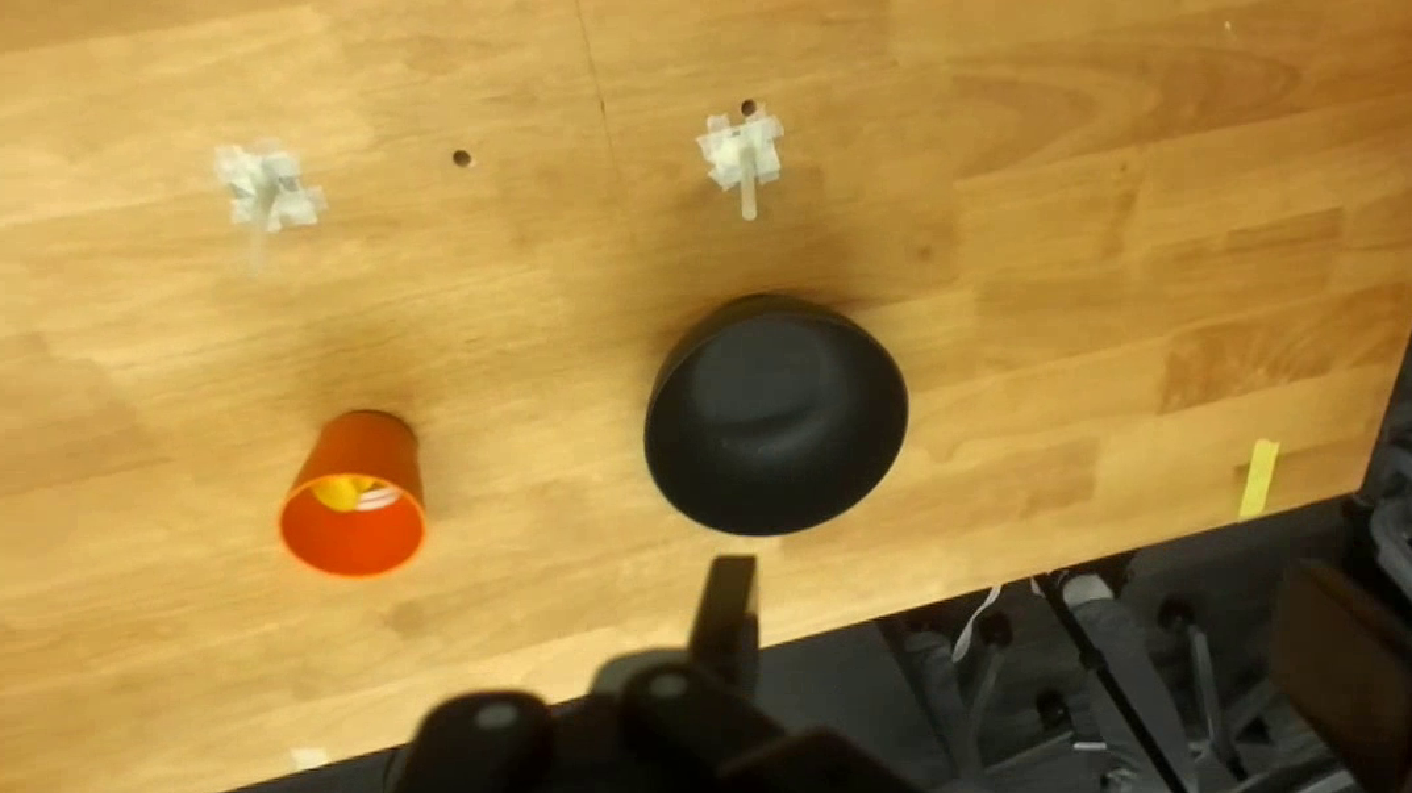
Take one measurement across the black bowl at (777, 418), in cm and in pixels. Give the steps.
Physical size ≈ 16.4 cm
Edge pixels: (658, 381), (893, 459)
Size in the image = sqrt((893 - 658)^2 + (459 - 381)^2) = 248 px
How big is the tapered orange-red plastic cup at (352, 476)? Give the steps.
Physical size ≈ 10.0 cm
Edge pixels: (352, 412), (352, 576)
Size in the image = 576 - 412 = 164 px
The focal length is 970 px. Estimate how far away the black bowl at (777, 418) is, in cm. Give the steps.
Distance from the camera = focal length * physical size / size in the image = 970 * 16.4 / 248 = 64.1 cm
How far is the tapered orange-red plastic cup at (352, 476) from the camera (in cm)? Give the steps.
Distance from the camera = focal length * physical size / size in the image = 970 * 10.0 / 164 = 59.1 cm
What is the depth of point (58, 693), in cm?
67.3
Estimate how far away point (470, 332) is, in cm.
58.7
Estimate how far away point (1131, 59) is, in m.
0.588
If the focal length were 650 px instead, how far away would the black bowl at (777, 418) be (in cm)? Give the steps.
Distance from the camera = focal length * physical size / size in the image = 650 * 16.4 / 248 = 43.0 cm
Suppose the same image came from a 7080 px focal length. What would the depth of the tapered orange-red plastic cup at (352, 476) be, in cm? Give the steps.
Distance from the camera = focal length * physical size / size in the image = 7080 * 10.0 / 164 = 431.7 cm
